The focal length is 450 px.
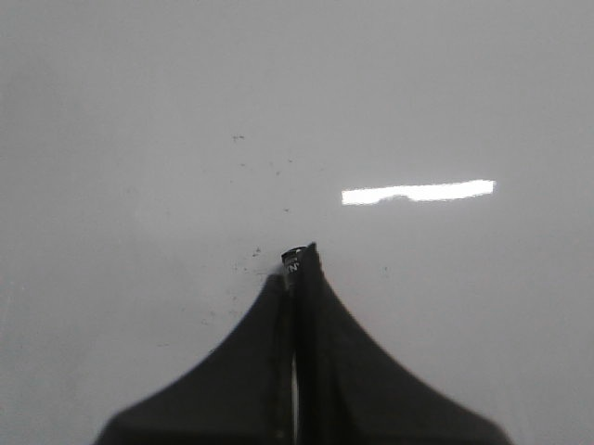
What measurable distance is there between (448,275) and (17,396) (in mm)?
354

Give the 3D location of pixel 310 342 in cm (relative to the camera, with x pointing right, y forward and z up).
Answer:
(0.3, 9.6, -3.0)

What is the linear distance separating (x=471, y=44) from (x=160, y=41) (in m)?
0.25

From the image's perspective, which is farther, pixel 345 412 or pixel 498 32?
pixel 498 32

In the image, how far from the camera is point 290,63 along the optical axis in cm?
37.1

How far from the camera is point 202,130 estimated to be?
37.2 cm

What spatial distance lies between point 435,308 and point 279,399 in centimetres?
31.2

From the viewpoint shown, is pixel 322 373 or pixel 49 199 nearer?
pixel 322 373

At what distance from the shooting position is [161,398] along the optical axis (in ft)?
0.21

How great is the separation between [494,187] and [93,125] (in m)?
0.33

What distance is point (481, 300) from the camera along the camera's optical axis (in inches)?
13.91

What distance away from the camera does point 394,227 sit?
36.1cm

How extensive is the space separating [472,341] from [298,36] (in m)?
0.28

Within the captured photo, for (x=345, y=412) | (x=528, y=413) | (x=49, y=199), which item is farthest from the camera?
(x=49, y=199)

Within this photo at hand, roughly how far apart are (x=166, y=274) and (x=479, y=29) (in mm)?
317

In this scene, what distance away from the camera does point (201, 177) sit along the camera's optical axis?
36.9 centimetres

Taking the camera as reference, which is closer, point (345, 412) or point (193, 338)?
point (345, 412)

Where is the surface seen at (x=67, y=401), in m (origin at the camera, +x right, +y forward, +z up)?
(-0.182, 0.362, -0.158)

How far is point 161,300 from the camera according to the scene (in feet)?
1.19

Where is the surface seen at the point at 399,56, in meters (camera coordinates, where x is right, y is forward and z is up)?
(0.082, 0.367, 0.117)

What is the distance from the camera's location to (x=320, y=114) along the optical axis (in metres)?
0.37

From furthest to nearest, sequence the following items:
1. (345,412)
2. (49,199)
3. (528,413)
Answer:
(49,199) > (528,413) > (345,412)

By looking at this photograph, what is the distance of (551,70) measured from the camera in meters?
0.36
